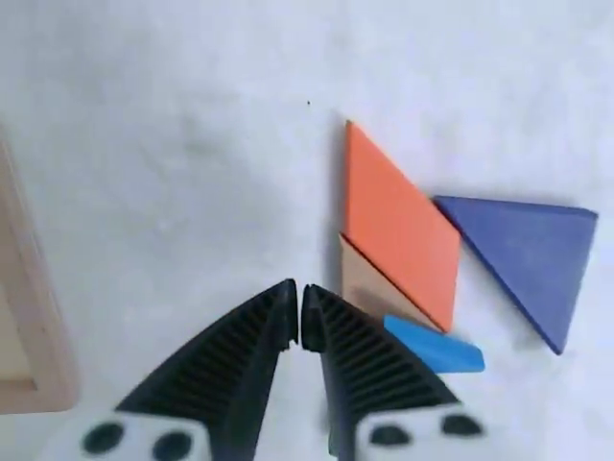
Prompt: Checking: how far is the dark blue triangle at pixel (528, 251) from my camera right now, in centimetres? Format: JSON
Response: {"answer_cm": 13.0}

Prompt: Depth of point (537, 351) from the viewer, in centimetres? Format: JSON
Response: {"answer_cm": 15.0}

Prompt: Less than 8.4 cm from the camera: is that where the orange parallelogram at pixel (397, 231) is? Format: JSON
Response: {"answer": false}

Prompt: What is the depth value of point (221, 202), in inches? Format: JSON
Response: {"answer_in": 5.4}

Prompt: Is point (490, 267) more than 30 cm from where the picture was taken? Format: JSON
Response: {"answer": false}

